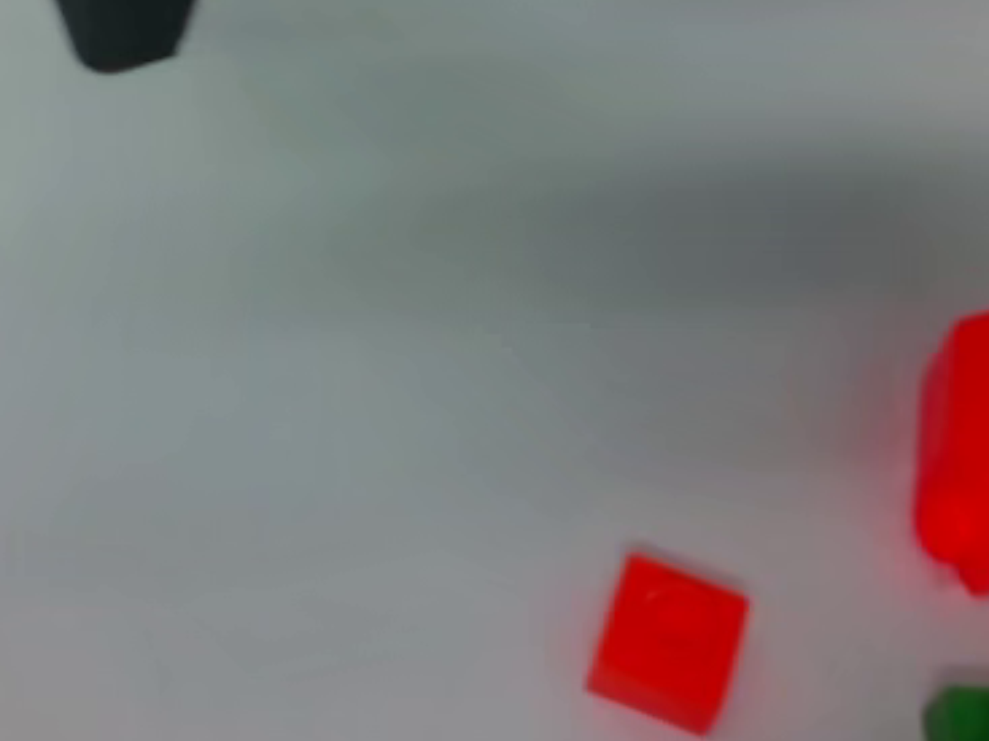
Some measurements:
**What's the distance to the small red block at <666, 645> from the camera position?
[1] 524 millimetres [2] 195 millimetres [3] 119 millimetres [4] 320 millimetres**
[2] 195 millimetres

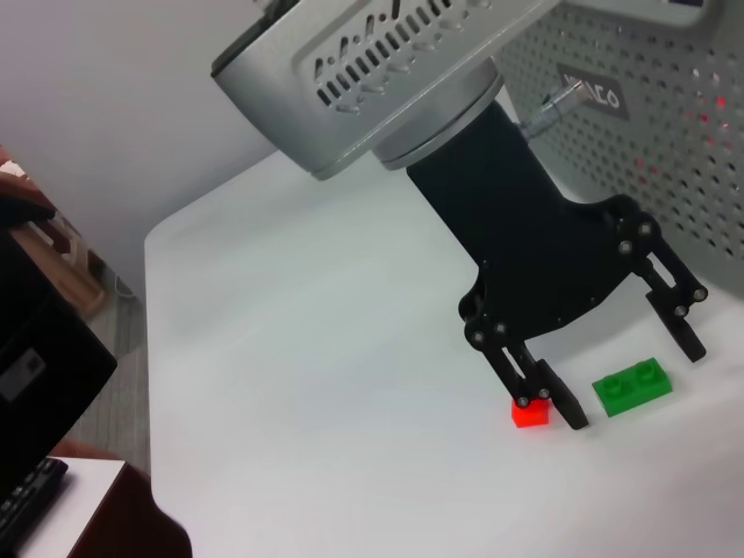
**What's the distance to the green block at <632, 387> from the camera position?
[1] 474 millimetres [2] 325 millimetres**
[2] 325 millimetres

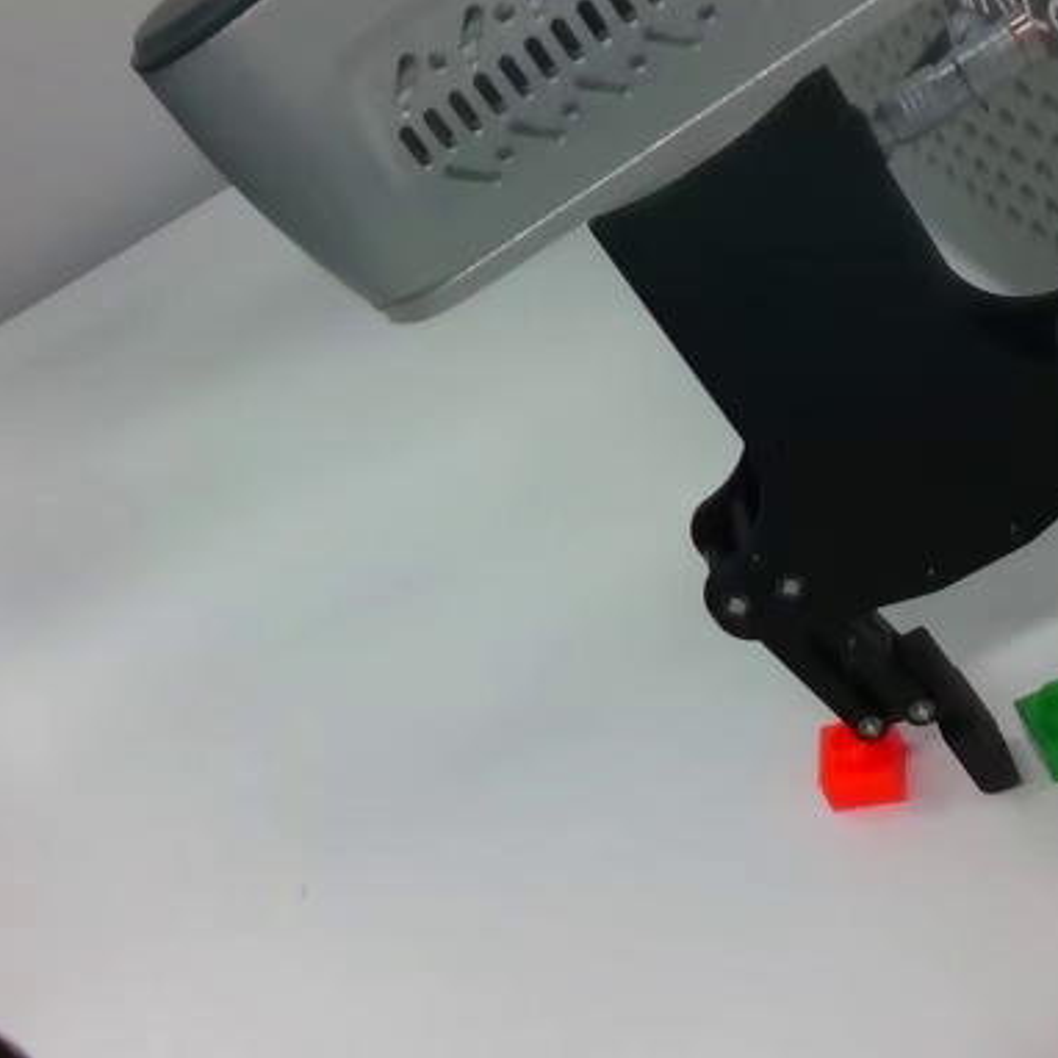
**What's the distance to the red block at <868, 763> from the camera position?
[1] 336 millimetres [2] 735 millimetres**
[1] 336 millimetres

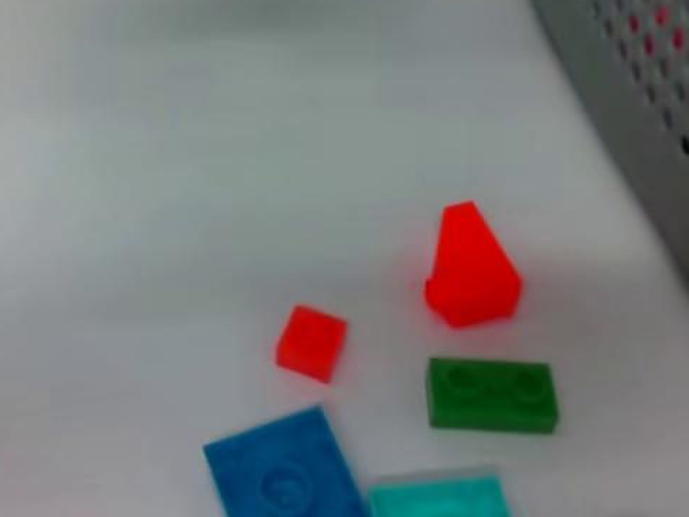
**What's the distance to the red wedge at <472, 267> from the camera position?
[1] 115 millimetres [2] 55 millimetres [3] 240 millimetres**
[3] 240 millimetres

